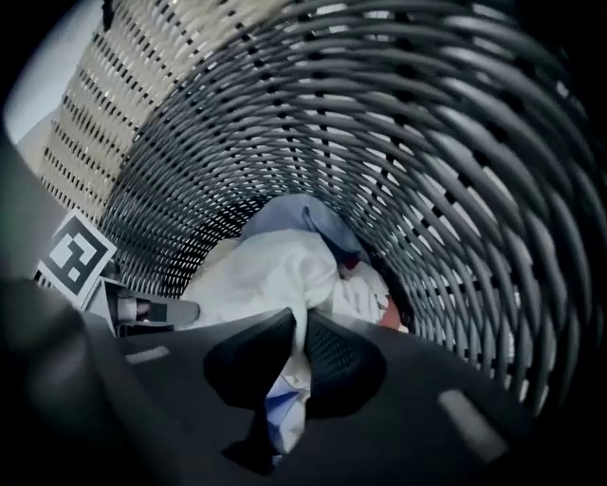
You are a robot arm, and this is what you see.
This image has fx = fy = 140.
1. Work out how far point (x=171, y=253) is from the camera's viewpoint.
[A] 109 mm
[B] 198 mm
B
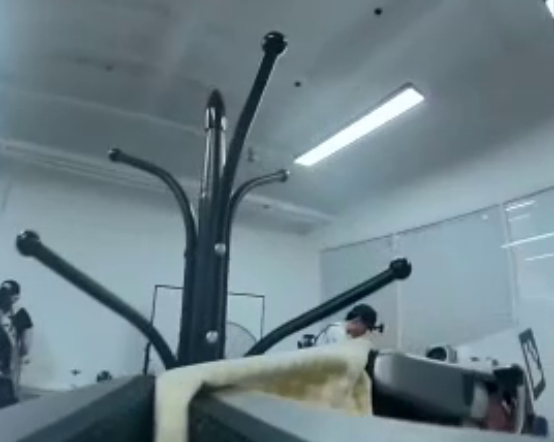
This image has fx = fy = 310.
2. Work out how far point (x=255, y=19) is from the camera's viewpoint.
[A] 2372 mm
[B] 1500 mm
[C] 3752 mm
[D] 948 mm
A
